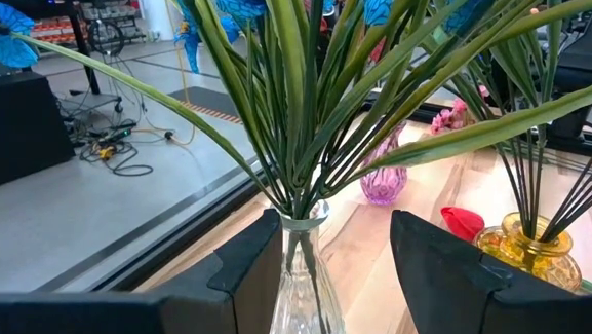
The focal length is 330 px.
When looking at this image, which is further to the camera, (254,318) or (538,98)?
(538,98)

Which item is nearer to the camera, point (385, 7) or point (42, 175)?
point (385, 7)

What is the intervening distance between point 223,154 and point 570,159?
210.2cm

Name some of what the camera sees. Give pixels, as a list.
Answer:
- clear vase (303, 285)

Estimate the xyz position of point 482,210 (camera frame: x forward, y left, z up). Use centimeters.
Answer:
(41.5, -23.9, -5.5)

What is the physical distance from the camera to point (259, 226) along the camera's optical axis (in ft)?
0.297

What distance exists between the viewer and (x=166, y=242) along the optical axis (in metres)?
0.356

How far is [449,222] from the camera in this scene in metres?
0.372

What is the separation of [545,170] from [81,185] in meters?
2.274

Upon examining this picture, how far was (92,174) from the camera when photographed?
84.10 inches

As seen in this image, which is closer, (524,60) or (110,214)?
(524,60)

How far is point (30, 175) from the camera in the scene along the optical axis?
2.116m

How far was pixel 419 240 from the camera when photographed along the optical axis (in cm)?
8.3

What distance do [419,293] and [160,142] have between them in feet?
8.789

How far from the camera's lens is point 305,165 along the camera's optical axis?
0.437 ft

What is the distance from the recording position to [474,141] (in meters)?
0.108

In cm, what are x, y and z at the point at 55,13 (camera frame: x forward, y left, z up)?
(259.4, 184.8, 117.8)

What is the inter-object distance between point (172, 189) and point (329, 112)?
6.609ft
